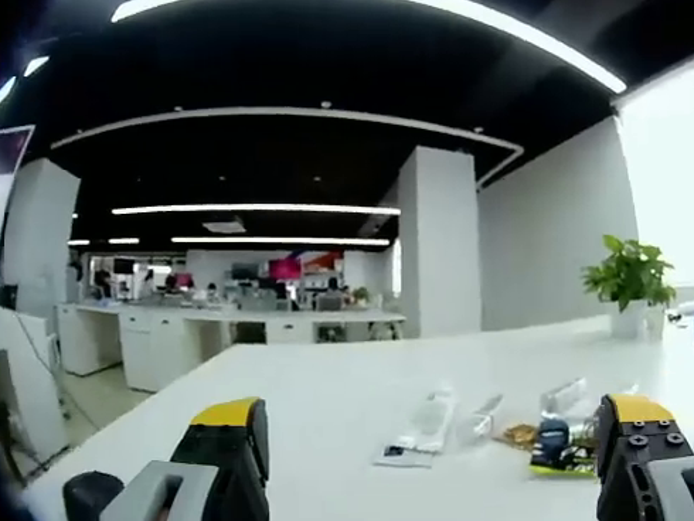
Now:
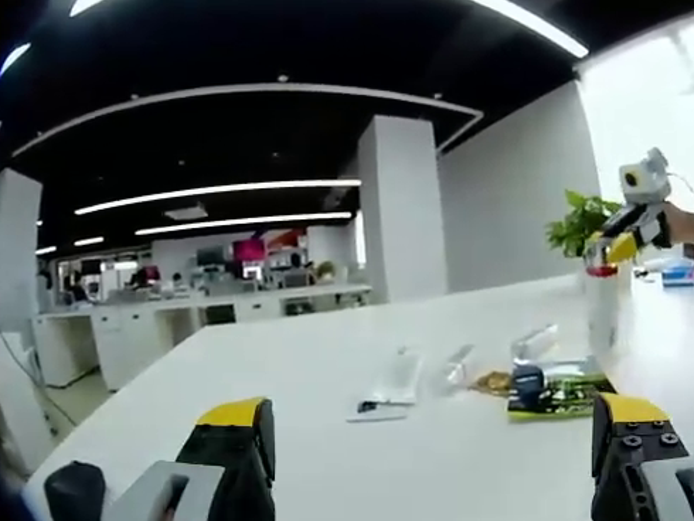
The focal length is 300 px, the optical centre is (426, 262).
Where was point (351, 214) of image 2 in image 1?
[389, 242]
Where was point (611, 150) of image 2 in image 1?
[647, 188]
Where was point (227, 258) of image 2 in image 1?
[262, 275]
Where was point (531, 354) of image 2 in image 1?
[559, 408]
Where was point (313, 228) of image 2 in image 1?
[350, 253]
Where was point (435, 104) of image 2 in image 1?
[475, 137]
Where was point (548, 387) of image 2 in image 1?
[572, 443]
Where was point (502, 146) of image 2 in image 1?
[541, 182]
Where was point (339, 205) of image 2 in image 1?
[377, 233]
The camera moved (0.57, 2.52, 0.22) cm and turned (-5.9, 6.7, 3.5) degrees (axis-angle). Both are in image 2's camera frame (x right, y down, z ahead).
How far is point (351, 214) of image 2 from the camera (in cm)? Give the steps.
In image 1: (389, 242)
Lens distortion: small
Without the rotation = (389, 242) rotated by (5.9, -6.7, -3.5) degrees = (350, 213)
Parallax in x = 350 - 351 = -1 px, too small to triangulate
Estimated depth ~ 490.1 cm
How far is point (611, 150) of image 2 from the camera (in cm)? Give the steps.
In image 1: (647, 188)
Lens distortion: too large to triangulate
Estimated depth ~ 207.9 cm
